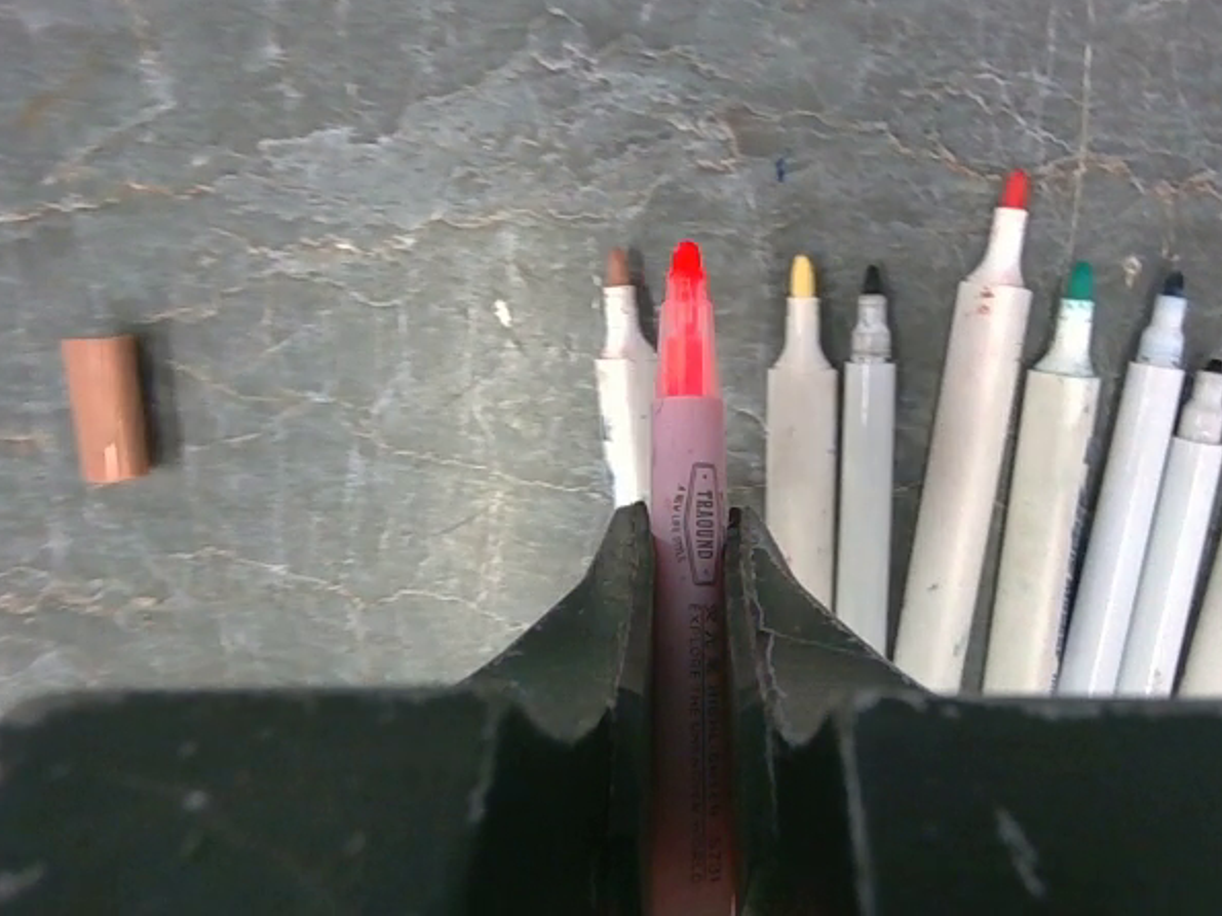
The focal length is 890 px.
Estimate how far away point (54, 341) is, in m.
0.19
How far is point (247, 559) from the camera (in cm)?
19.4
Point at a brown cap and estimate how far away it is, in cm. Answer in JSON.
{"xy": [97, 356], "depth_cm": 18.1}
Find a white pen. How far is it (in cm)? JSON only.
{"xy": [1155, 370], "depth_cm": 15.7}
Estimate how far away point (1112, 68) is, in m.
0.15
